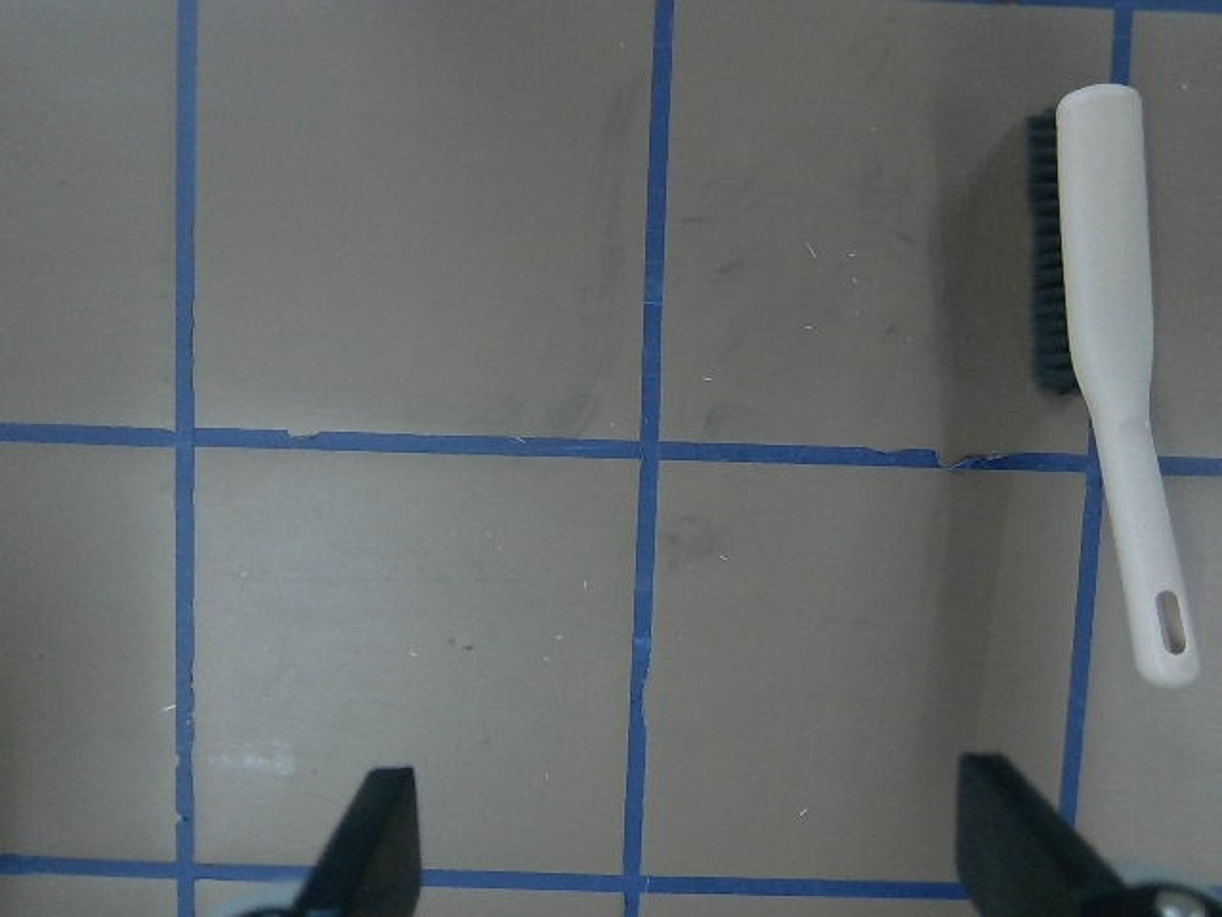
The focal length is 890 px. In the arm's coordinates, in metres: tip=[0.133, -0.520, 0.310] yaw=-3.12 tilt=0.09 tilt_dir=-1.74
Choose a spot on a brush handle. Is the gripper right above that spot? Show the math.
Brush handle: pixel (1100, 144)
Where the gripper would land: (633, 563)
Gap right in the image ≈ 0.216 m
Gap up in the image ≈ 0.195 m
Image right, in the arm's axes = (cos(yaw), sin(yaw)) = (cos(-3.12), sin(-3.12)) = (-1.000, -0.022)
Image up, in the arm's axes = (-sin(yaw), cos(yaw)) = (0.022, -1.000)
Move = gap right * image right + gap up * image up = 0.216 * (-1.000, -0.022) + 0.195 * (0.022, -1.000) = (-0.212, -0.200) m
Target = tip + move = (0.133, -0.520) + (-0.212, -0.200) = (-0.079, -0.720) m
Distance to move = sqrt((-0.212)^2 + (-0.200)^2) = 0.291 m
Lined up (within 0.02 m)? 0.291 >= 0.02, so no
